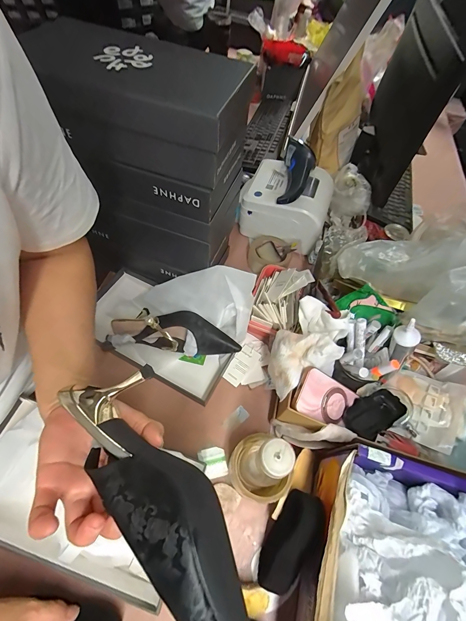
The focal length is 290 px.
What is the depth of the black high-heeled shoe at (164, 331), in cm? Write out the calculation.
Edges: (107, 335), (241, 349)
Real size parallel to the image plane ≈ 25.2 cm
Apparent size = sqrt((241 - 107)^2 + (349 - 335)^2) = 135 px
Depth = focal length * real size / apparent size = 290 * 25.2 / 135 = 54.1 cm
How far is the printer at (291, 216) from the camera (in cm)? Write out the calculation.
Edges: (240, 192), (327, 215)
Real size parallel to the image plane ≈ 21.9 cm
Apparent size = sqrt((327 - 240)^2 + (215 - 192)^2) = 90 px
Depth = focal length * real size / apparent size = 290 * 21.9 / 90 = 70.6 cm
